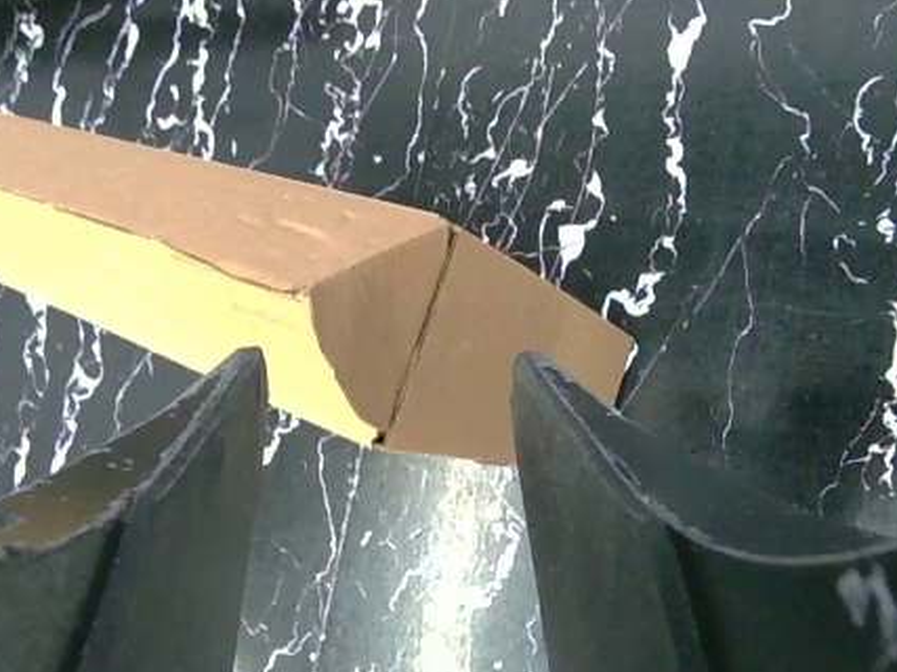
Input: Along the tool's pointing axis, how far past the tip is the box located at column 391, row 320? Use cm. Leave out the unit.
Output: 3.2
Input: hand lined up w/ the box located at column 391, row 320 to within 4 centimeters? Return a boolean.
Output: True
